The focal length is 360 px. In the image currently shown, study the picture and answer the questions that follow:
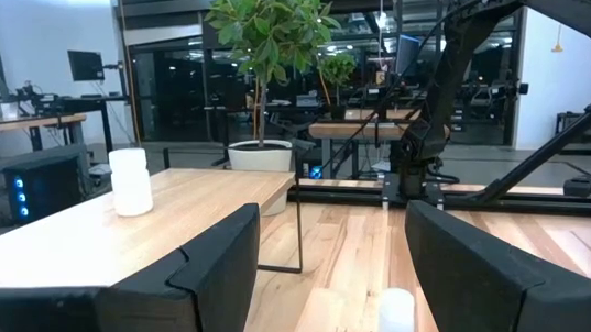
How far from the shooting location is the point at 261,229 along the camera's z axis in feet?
2.17

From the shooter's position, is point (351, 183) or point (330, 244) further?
point (351, 183)

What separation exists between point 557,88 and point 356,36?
2079 mm

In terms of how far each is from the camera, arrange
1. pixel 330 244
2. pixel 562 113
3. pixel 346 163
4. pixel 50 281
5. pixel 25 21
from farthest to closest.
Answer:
pixel 25 21 > pixel 562 113 > pixel 346 163 > pixel 330 244 > pixel 50 281

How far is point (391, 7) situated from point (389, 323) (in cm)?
405.3

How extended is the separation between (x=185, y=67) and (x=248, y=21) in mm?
4125

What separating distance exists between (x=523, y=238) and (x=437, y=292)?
0.61m

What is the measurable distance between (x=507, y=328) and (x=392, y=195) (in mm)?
702

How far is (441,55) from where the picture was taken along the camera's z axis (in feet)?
2.01

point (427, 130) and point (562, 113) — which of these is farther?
point (562, 113)

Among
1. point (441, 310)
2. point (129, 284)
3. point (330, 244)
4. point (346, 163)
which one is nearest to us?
point (129, 284)

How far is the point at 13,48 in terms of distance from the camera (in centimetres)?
373.1

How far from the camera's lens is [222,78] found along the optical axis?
413.4 centimetres

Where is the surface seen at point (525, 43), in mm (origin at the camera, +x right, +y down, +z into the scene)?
(2300, -1227, 3471)

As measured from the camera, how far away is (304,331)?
0.39 meters

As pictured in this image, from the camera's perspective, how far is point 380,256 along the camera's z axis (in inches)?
21.42

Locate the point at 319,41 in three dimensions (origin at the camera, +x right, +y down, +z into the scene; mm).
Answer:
(47, -243, 686)

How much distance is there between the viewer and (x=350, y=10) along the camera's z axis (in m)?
3.91

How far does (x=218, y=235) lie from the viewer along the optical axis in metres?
0.08

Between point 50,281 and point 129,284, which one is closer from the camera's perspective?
point 129,284

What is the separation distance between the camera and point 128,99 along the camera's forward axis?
4225 millimetres

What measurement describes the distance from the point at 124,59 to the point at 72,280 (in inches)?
194.26

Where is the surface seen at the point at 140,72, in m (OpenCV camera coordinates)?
(-1.993, -1.211, 4.555)
